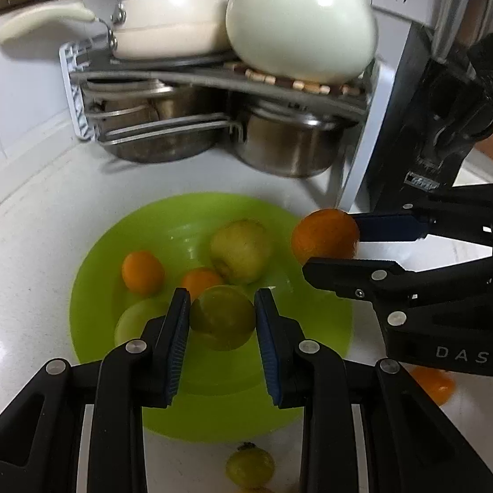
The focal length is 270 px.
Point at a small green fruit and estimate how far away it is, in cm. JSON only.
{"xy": [222, 316], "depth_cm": 10.7}
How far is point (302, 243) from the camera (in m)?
0.15
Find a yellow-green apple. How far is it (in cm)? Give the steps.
Location: (241, 252)
Edge pixels: (229, 222), (255, 283)
Size in the image = sqrt((255 - 229)^2 + (283 - 222)^2) = 66 px
Actual size: about 5.0 cm
Depth = focal length * actual size / size in the image = 270 * 5.0 / 66 = 20.5 cm
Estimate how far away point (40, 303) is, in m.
0.20
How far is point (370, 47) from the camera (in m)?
0.18
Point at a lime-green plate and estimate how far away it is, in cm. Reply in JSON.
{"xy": [101, 294], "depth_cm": 19.5}
